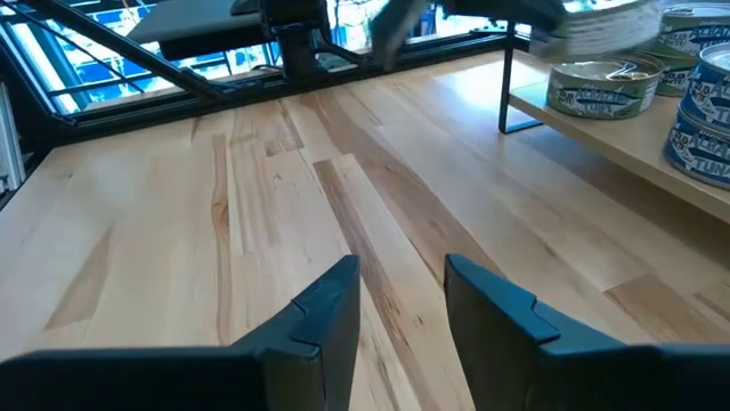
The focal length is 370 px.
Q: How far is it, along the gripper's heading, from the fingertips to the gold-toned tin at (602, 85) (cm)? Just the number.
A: 21.3
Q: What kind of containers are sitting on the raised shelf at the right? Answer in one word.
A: Cans
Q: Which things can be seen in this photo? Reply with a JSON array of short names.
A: ["gripper jaws", "wooden surface", "shelf", "cans", "black metal frame"]
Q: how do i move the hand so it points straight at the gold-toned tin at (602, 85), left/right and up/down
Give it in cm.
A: right: 17.1, then up: 4.3
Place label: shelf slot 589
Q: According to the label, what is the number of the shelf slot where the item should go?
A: The item should go in shelf slot 589.
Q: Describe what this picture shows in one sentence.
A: Two dark gripper jaws point out over a light wood-grain surface, with cans on a low shelf at the right and black metal framing at the back.
